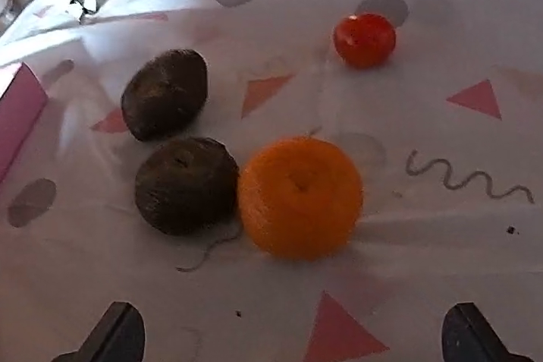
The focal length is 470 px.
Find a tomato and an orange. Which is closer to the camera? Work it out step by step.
Tomato: at (362, 40), depth ≈ 21.5 cm
Orange: at (299, 187), depth ≈ 14.3 cm
Comparison: 14.3 < 21.5
Answer: orange
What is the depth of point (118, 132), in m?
0.228
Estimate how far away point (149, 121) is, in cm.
20.6
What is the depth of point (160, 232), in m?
0.178
